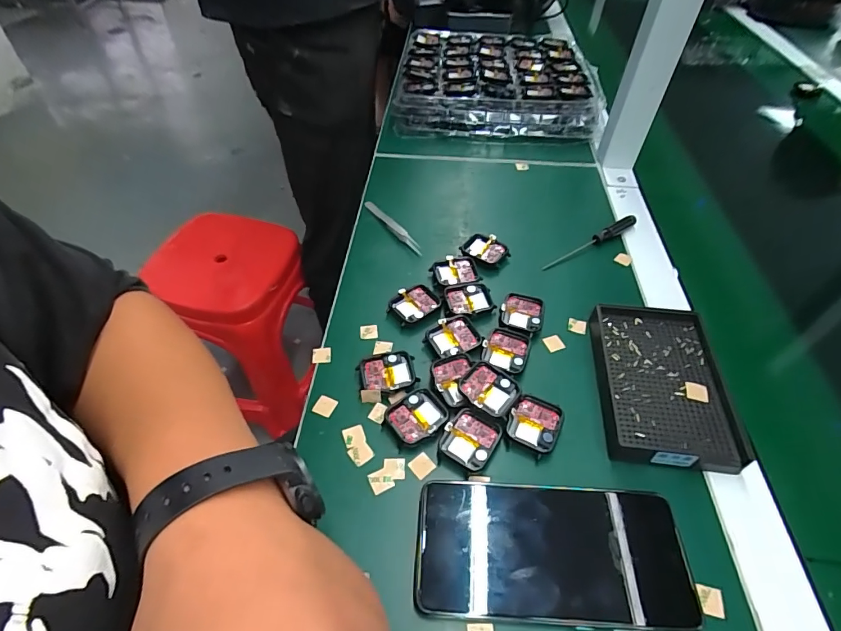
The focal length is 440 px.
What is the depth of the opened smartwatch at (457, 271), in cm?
44.3
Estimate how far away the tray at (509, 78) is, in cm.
70.1
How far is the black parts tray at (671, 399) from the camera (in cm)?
35.9
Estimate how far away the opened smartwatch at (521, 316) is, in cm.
41.1
